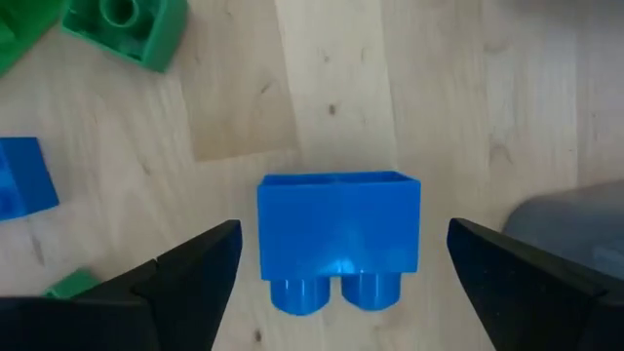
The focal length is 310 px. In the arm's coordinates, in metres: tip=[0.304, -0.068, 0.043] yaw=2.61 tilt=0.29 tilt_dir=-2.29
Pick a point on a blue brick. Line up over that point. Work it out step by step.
Blue brick: pixel (339, 240)
Spot straight below the gripper: (342, 228)
Error right in the picture ≈ -0.001 m
Error up in the picture ≈ -0.004 m
Picture right, in the arm's axes = (cos(yaw), sin(yaw)) = (cos(2.61), sin(2.61)) = (-0.862, 0.507)
Picture up, in the arm's axes = (-sin(yaw), cos(yaw)) = (-0.507, -0.862)
Move = error right * picture right + error up * picture up = -0.001 * (-0.862, 0.507) + (-0.004) * (-0.507, -0.862) = (0.003, 0.003) m
New position = tip + move = (0.304, -0.068) + (0.003, 0.003) = (0.307, -0.065) m
Distance to move = sqrt(0.003^2 + 0.003^2) = 0.004 m
Lined up to begin with (within 0.02 m)? 0.004 < 0.02, so yes
